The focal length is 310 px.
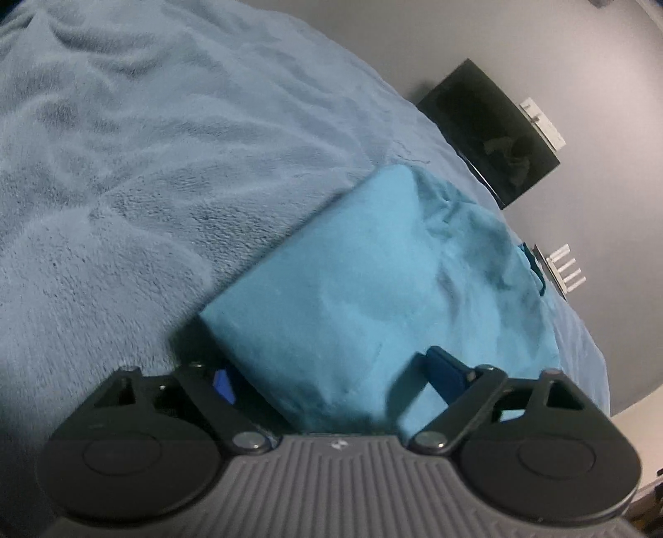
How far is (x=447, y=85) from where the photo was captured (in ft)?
4.75

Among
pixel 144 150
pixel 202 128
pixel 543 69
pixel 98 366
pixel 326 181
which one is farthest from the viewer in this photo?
pixel 543 69

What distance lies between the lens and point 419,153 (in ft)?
1.92

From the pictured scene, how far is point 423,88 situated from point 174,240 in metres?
2.03

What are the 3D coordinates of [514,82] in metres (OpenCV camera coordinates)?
(1.111, -1.202, 1.394)

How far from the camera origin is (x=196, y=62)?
208 millimetres

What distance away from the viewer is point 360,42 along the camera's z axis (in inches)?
66.13

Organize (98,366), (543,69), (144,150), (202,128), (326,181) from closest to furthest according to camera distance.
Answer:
(98,366) < (144,150) < (202,128) < (326,181) < (543,69)

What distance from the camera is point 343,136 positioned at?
34.4cm

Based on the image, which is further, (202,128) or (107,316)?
(202,128)

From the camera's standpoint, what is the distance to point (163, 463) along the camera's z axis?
47mm

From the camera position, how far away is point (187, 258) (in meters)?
0.14

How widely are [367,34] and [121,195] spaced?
7.368 feet

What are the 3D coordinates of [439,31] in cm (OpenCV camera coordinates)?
(67.6, -159.2, 144.8)

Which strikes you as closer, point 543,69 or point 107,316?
point 107,316

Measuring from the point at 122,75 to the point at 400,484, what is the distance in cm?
27.5

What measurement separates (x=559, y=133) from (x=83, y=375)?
86.18 inches

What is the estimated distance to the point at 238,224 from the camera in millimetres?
167

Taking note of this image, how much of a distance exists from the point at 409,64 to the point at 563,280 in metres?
1.75

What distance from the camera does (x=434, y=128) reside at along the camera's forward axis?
85.6cm

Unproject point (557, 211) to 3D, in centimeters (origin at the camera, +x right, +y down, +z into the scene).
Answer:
(139.6, -41.0, 155.2)

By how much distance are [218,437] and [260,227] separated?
0.442 ft

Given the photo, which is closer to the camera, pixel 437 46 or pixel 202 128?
pixel 202 128
